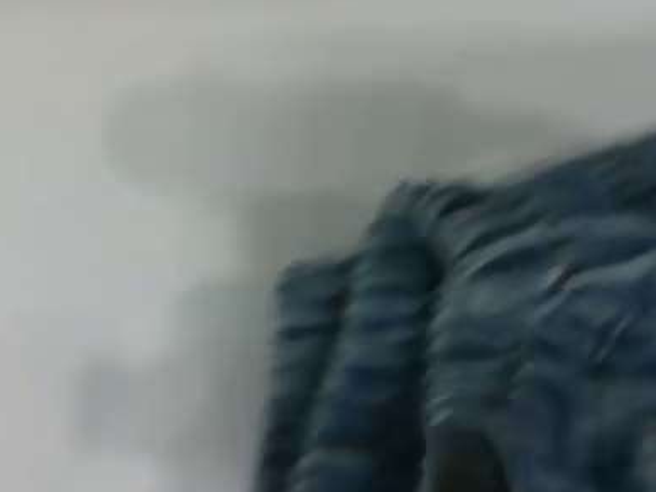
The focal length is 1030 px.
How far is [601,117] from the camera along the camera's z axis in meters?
0.293

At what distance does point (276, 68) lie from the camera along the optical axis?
0.287m

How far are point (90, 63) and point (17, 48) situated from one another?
2.0 cm

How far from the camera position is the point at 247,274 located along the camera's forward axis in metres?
0.283

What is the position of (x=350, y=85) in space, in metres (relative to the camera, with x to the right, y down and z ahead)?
(0.006, -0.045, 0.289)

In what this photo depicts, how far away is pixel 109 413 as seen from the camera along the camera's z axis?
0.276 metres

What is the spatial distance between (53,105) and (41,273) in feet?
0.149

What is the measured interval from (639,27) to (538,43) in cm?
2.9

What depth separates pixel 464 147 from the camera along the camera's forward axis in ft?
0.951

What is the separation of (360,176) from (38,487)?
0.120 meters

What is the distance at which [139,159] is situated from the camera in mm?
283

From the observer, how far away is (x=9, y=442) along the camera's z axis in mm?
274

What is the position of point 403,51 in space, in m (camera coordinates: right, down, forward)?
(0.021, -0.054, 0.290)

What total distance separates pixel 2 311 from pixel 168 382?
4.8 centimetres

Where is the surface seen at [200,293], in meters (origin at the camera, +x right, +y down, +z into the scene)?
(-0.035, 0.013, 0.281)

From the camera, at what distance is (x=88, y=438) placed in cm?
27.5

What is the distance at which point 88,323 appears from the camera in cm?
27.8

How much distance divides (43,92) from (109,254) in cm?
4.7
